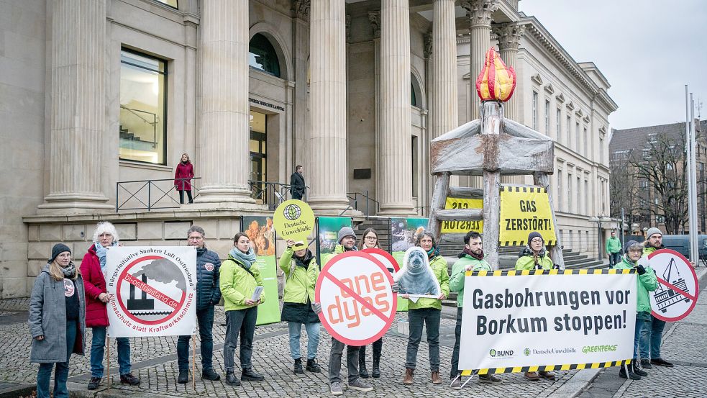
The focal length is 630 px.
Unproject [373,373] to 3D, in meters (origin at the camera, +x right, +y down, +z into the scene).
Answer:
(0.27, 2.34, 8.44)

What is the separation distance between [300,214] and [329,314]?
134 inches

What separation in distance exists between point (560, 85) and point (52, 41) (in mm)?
41277

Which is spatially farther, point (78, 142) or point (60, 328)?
point (78, 142)

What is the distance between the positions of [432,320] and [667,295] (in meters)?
4.13

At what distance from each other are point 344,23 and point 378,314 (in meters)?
14.8

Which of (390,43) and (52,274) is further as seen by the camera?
(390,43)

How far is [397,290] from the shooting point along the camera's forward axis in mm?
7812

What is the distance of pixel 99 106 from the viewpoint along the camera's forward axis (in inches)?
716

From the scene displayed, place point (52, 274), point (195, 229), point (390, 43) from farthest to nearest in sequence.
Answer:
1. point (390, 43)
2. point (195, 229)
3. point (52, 274)

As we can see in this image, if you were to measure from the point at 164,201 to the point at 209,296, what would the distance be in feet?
44.4

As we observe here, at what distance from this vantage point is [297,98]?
90.1ft

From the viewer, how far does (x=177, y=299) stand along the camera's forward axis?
786 centimetres

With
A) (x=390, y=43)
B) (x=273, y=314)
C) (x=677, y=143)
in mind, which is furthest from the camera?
(x=677, y=143)

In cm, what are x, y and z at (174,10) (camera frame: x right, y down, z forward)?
(-615, -647, 2161)

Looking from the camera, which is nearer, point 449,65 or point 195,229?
point 195,229

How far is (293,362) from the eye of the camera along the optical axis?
9.35 m

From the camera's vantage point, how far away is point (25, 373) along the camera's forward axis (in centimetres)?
870

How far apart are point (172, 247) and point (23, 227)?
40.1ft

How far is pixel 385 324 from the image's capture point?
25.5 feet

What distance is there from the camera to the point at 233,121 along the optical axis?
16.6 meters

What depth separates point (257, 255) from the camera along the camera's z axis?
1277 cm

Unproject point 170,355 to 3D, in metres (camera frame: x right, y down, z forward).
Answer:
(-2.95, 2.51, 10.12)
